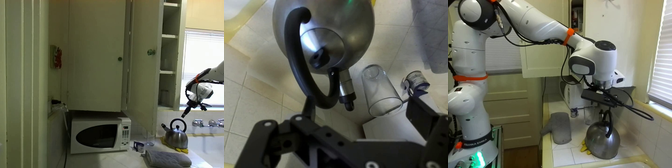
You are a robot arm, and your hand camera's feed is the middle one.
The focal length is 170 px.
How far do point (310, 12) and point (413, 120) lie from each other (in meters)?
0.19

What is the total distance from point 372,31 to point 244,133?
0.965ft

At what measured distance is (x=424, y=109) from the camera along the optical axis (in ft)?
0.44

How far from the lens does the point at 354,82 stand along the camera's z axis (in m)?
0.55

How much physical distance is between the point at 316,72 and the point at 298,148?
0.20 m

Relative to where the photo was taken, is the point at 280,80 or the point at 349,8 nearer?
the point at 349,8

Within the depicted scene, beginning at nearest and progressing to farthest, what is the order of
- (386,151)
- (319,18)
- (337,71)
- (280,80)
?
(386,151) < (319,18) < (337,71) < (280,80)

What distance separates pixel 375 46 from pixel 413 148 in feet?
1.28

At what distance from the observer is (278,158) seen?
0.11 metres

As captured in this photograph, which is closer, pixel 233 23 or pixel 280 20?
pixel 280 20

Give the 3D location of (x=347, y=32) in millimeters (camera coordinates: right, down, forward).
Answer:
(17, -76, 256)

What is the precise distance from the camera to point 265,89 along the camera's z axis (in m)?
0.41

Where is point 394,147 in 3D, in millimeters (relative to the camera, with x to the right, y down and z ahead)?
(31, 34, 92)

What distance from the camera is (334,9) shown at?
0.24 m

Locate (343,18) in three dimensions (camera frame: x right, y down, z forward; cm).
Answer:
(1.1, -9.4, 24.5)

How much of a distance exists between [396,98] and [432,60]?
0.16 metres

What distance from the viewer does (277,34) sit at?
0.27 metres

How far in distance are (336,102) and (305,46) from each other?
9.6cm

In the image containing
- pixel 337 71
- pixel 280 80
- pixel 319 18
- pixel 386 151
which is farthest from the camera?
pixel 280 80

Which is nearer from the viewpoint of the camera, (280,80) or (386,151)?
(386,151)

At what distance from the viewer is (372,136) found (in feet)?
2.22

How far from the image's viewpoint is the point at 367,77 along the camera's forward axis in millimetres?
489

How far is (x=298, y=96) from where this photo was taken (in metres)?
0.50
